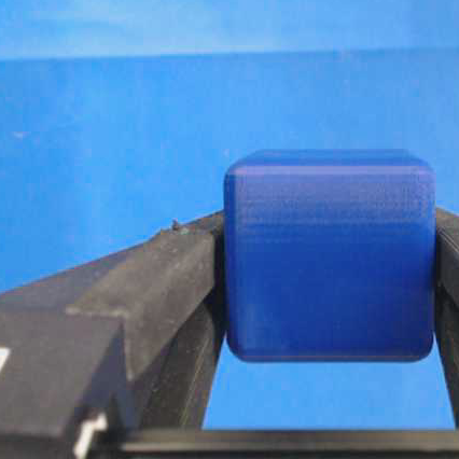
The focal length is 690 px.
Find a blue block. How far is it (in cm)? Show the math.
Position in the image: (330, 254)
Edges: (224, 255), (434, 255)
Span in the image = 434 − 224 = 210 px
Actual span ≈ 4.2 cm
Distance from the camera = focal length × actual span / span in the image = 690 × 4.2 / 210 = 13.8 cm
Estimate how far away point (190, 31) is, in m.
0.342
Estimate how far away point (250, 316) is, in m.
0.136
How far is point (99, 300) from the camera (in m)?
0.100
